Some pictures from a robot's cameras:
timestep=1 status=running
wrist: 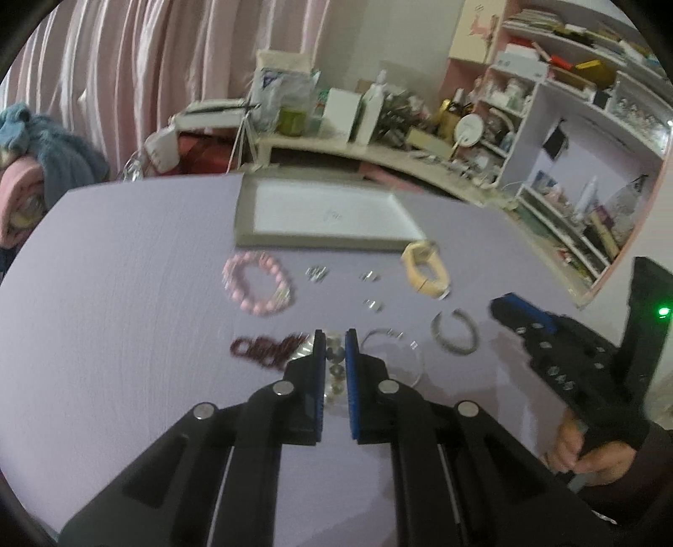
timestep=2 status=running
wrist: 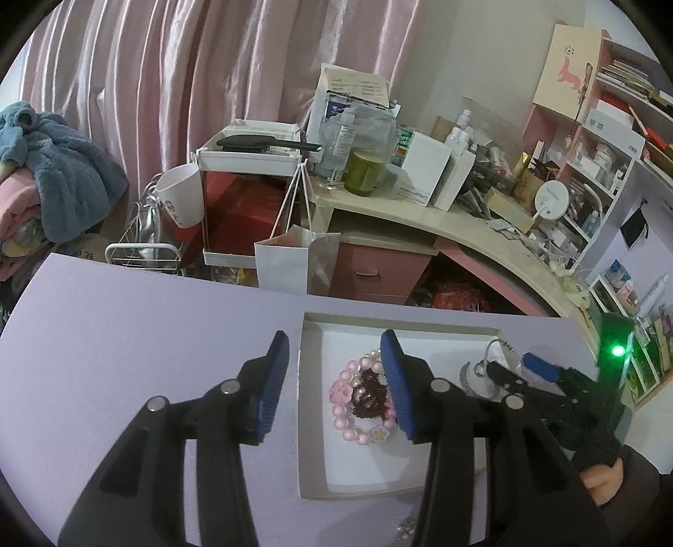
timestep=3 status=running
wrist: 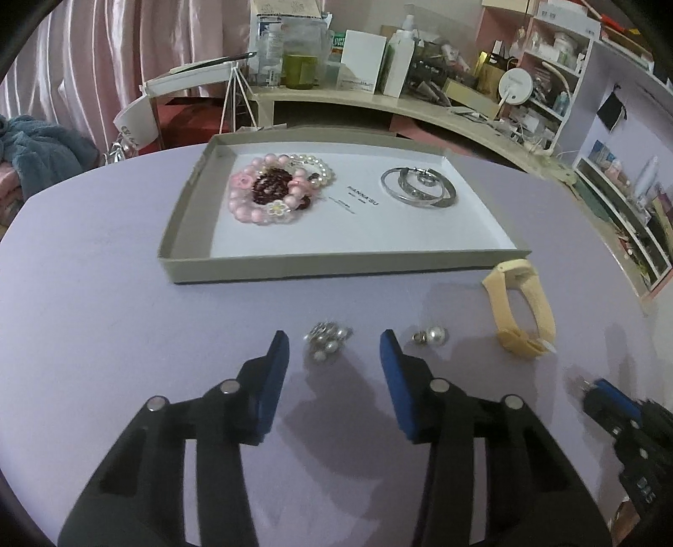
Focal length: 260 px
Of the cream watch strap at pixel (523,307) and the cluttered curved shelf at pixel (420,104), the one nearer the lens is the cream watch strap.
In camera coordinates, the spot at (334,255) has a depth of 152 mm.
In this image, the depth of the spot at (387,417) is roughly 121 mm.
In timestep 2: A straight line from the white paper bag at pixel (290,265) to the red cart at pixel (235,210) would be 176 mm long.
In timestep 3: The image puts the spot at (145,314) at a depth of 135 mm.
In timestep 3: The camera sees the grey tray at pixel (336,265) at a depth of 162 mm.
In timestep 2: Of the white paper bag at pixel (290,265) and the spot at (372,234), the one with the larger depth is the spot at (372,234).
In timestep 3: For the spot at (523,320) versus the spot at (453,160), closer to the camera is the spot at (523,320).
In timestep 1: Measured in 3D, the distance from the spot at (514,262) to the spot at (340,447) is 526 mm.
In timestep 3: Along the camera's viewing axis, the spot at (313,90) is 527 mm out.
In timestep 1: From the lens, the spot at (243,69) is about 740 mm away.
